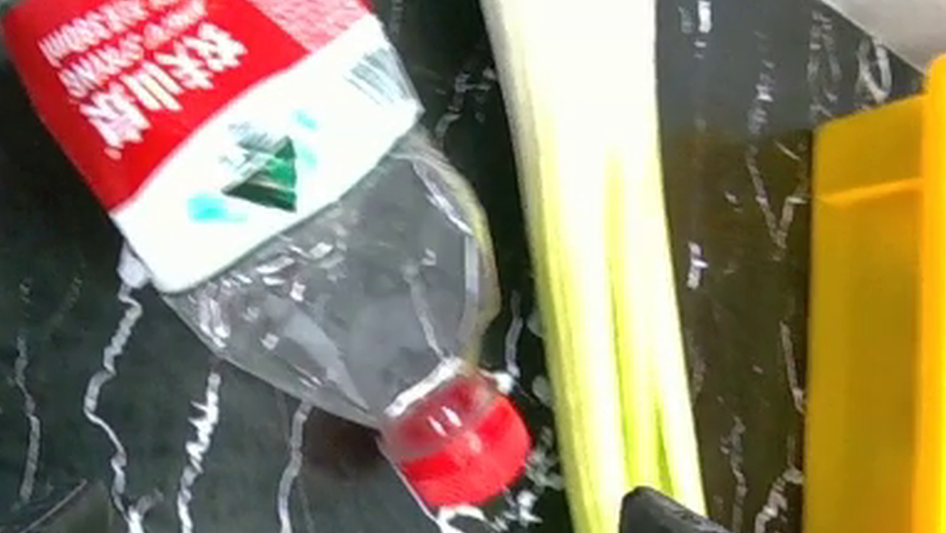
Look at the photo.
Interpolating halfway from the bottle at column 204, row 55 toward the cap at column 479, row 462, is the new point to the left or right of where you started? Right
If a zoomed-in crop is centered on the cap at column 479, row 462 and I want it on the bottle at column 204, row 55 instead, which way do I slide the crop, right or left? Left
